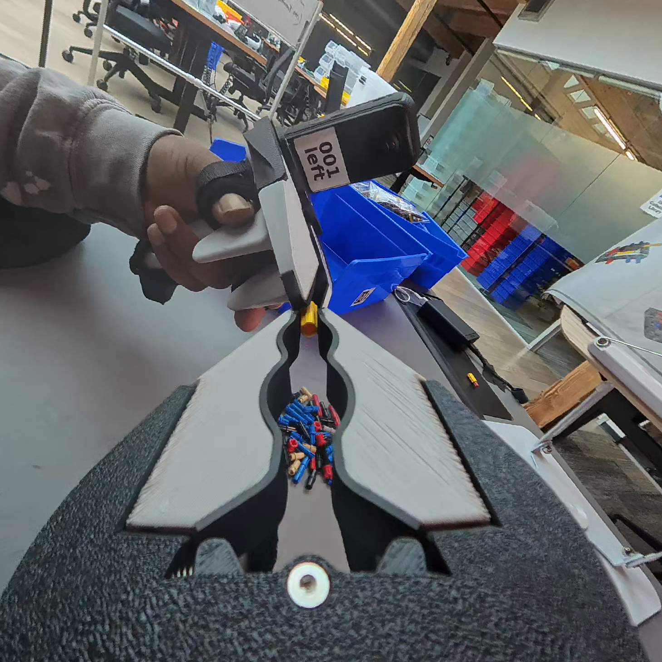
Is point (578, 168) or point (358, 326) the nearer one?

Point (358, 326)

the camera and point (140, 224) less than 46 centimeters apart? Reply YES or NO.

YES

How much more distant than point (148, 203) is point (384, 333)?

Approximately 28.1 centimeters

Please compare point (316, 14) and point (504, 358) and say which is nearer to the camera.

Point (316, 14)

I'd like to know the distance between point (578, 168) and point (384, 333).

Approximately 482.0 centimeters

Determine the distance from point (316, 14) to point (504, 358).

Approximately 276.5 centimeters

